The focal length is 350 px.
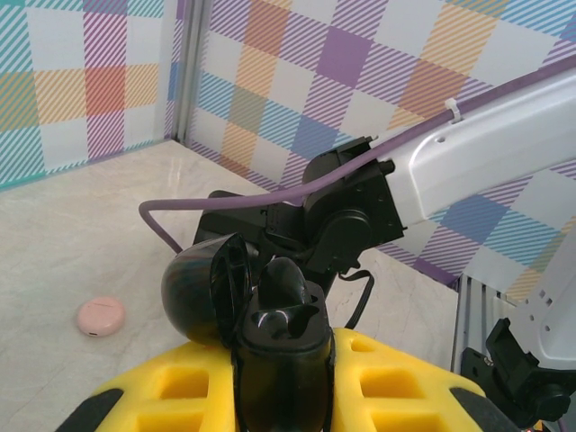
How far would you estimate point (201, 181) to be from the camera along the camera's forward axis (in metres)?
0.731

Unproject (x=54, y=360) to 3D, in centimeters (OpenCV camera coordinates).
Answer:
(-23.8, 14.9, 36.4)

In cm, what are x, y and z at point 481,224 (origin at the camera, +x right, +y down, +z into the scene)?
(38.1, 1.4, 67.2)

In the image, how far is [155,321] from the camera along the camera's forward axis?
43.5 cm

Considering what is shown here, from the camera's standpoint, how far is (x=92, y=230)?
530 mm

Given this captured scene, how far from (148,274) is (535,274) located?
2.260ft

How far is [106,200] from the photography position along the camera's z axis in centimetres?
59.9

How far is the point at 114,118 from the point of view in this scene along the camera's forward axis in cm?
71.4

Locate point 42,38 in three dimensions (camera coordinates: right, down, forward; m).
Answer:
(-0.363, -0.271, 0.529)

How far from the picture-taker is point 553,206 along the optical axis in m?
0.607

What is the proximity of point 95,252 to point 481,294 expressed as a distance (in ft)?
2.245

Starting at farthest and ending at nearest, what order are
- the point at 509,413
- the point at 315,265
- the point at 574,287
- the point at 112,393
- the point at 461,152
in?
1. the point at 509,413
2. the point at 574,287
3. the point at 315,265
4. the point at 461,152
5. the point at 112,393

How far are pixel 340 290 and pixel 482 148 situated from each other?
0.387m

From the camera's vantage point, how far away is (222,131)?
0.865m

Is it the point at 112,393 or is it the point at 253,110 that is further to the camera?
the point at 253,110

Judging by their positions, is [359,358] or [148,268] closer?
[359,358]

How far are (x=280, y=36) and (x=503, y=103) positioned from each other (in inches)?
23.00

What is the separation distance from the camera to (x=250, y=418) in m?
0.072

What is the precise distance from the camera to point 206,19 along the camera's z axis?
2.505ft

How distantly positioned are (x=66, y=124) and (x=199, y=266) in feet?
2.261

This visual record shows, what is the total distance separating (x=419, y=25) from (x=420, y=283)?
45.4 centimetres

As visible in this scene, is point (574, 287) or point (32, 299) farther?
point (32, 299)

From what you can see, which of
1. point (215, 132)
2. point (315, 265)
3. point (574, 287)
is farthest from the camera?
point (215, 132)
